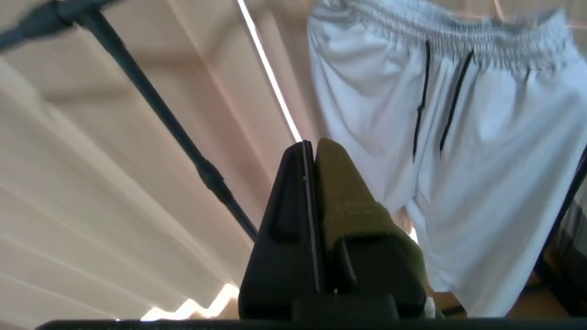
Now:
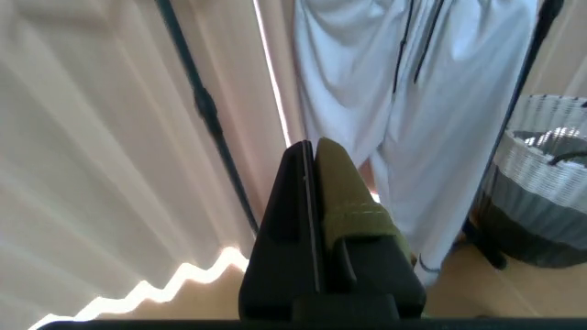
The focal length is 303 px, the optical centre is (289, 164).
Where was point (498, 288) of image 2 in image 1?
out of view
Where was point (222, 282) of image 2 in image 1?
hidden
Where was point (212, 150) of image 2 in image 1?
[239, 190]
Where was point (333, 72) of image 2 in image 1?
[354, 119]
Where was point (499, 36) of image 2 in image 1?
[541, 122]
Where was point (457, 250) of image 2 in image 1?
[527, 297]
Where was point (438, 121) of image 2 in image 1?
[473, 194]
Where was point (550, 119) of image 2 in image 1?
out of view
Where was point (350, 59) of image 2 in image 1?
[370, 110]
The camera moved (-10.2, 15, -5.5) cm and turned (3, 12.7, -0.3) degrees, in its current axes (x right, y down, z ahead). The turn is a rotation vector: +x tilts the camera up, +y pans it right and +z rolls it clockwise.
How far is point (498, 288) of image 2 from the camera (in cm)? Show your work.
Match in image 1: out of view, so can't triangulate
Depth: about 101.3 cm
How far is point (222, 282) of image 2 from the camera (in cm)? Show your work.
Match in image 1: hidden, so can't triangulate
Depth: about 121.2 cm
